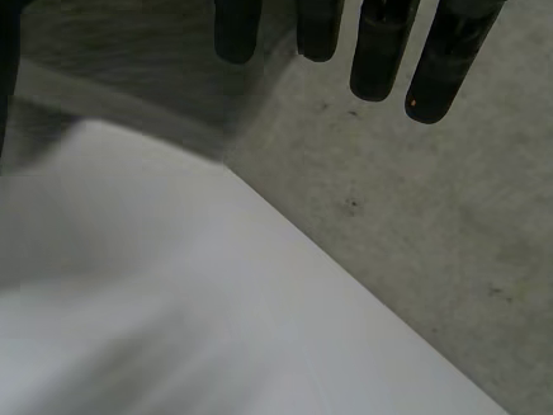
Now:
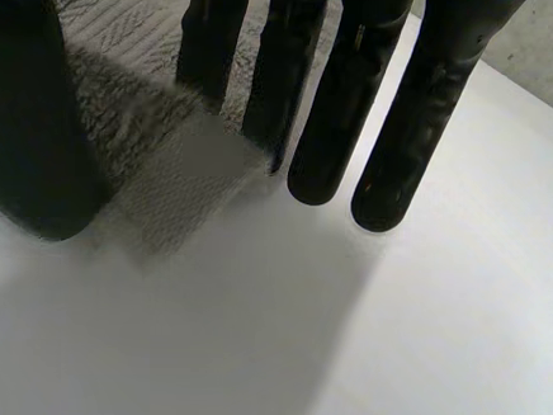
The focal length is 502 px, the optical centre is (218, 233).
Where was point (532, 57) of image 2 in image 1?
[451, 334]
